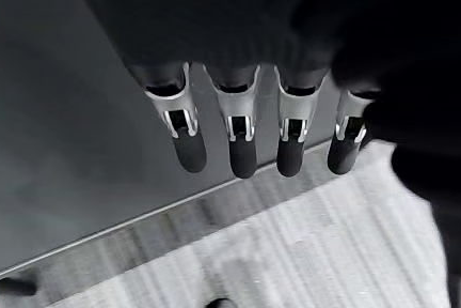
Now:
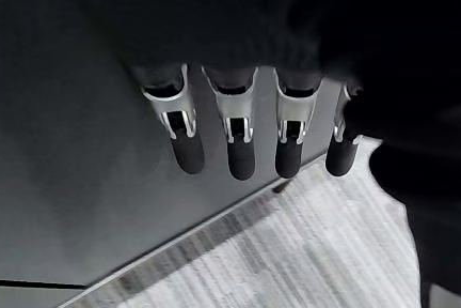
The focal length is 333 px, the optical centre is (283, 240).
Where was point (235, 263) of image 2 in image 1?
[304, 214]
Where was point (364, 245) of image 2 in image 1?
[418, 214]
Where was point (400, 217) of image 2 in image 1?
hidden
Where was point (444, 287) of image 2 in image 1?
on the gripper
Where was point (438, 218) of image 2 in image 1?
on the gripper
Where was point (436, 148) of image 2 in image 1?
on the gripper
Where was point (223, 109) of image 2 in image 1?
on the gripper
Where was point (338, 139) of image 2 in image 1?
on the gripper
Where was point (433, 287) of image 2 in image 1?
on the gripper
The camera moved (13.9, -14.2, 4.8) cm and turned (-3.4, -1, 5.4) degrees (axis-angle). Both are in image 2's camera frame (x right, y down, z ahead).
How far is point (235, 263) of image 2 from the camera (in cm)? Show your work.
Match in image 1: (304, 214)
Lens distortion: small
With the camera's turn undone = (304, 214) rotated by (3.4, 1, -5.4) degrees = (306, 192)
Disparity in x = 306 - 235 = 71 px
Pixels from centre = 306 - 283 = 23 px
Depth = (focal length * move right - pixels from centre * move ahead) / disparity = (333 * 13.9 - 23 * 4.8) / 71 = (4628.7 - 110.4) / 71 = 4518.3 / 71 = 63.6 cm
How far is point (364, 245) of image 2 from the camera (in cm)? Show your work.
Match in image 1: (418, 214)
Lens distortion: small
With the camera's turn undone = (418, 214) rotated by (3.4, 1, -5.4) degrees = (422, 181)
Disparity in y = 181 - 245 = -64 px
Pixels from centre = 181 - 240 = -59 px
Depth = (focal length * move down - pixels from centre * move ahead) / disparity = (333 * (-14.2) - (-59) * 4.8) / (-64) = (-4728.6 - (-283.2)) / (-64) = -4445.4 / (-64) = 69.5 cm
